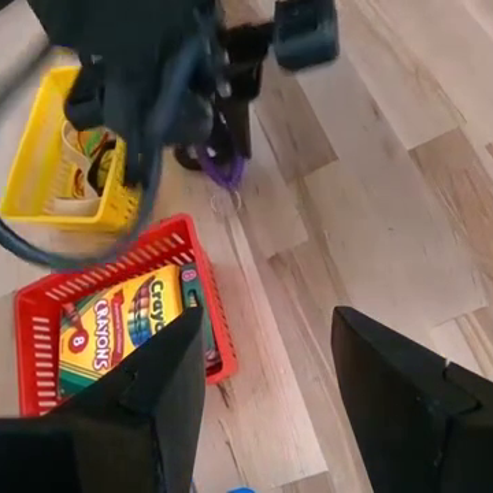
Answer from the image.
[request] To tow the red basket seen at [166, 245] further from the centre of the photo, which side of it should the rope be tied to, left or right?
[reply] Left
[request] Of the two upright gridlines in a rule-of-thirds overlay, which one, left or right, is closer to the yellow basket seen at [41, 170]?
[reply] Left
